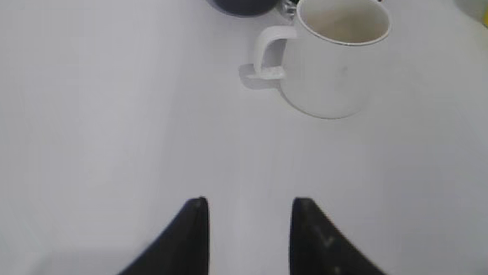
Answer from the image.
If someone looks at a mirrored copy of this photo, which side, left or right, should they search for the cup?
left
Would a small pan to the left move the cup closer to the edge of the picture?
yes
